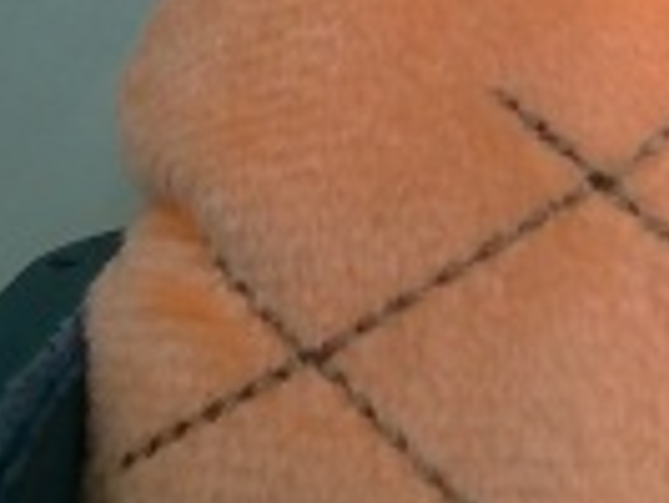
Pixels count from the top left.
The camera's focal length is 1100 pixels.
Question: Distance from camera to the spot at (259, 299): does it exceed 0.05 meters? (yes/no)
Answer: Yes.

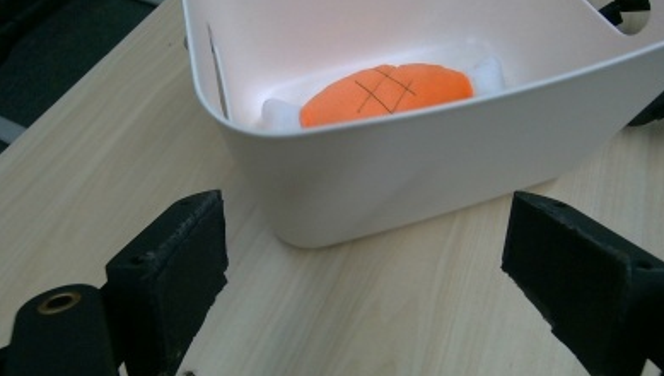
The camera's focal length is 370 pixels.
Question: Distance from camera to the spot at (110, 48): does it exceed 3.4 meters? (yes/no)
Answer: No.

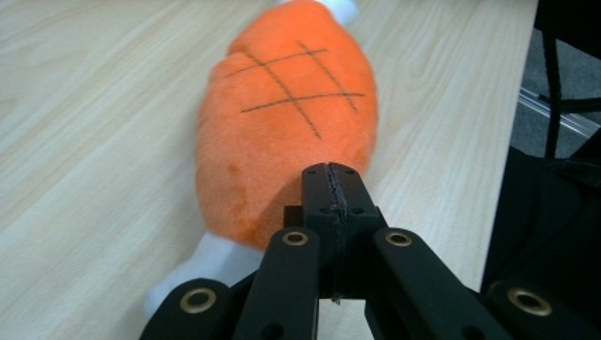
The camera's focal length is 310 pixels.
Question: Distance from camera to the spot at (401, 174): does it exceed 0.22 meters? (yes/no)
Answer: No.

